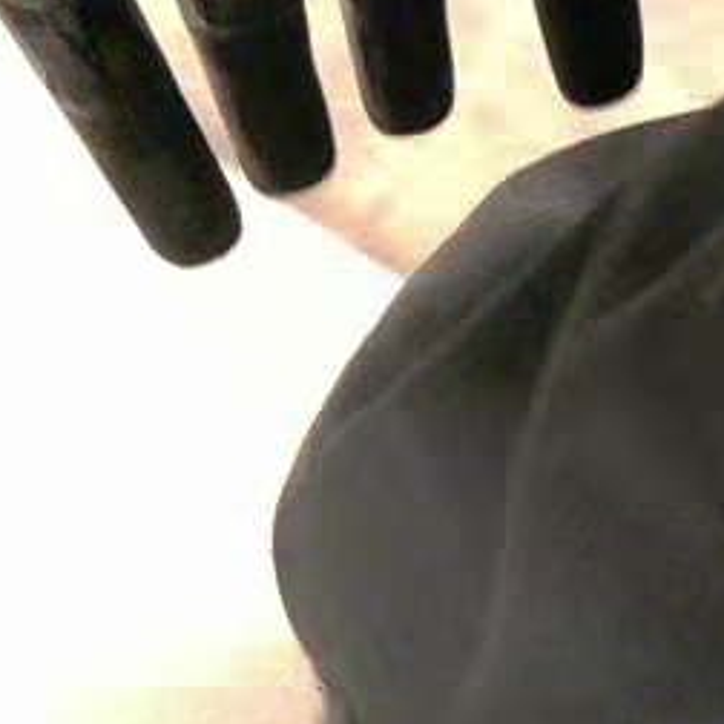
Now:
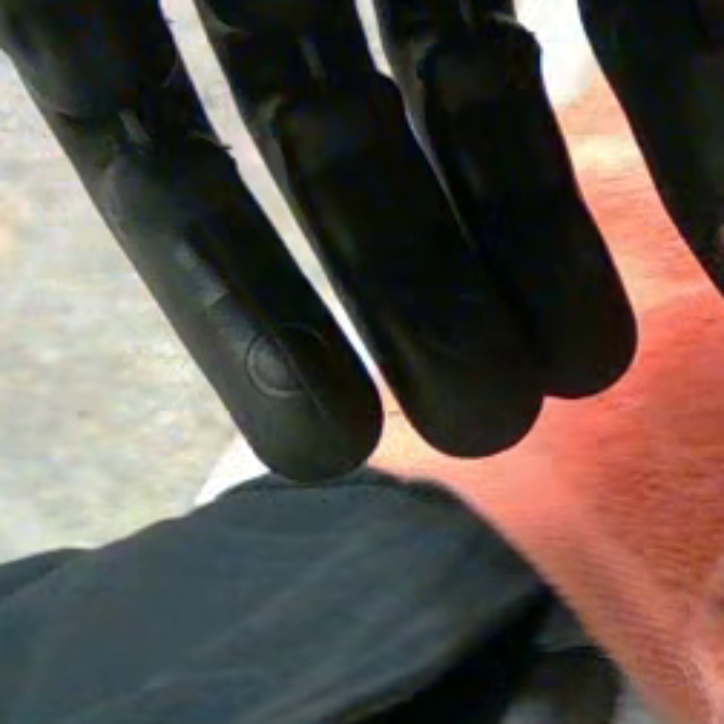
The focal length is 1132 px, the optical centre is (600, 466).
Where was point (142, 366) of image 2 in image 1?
out of view
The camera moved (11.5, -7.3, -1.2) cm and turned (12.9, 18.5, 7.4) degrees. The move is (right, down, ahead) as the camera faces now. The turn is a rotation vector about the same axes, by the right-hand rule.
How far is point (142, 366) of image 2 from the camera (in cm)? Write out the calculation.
In image 1: out of view, so can't triangulate
Estimated depth ≈ 54.2 cm
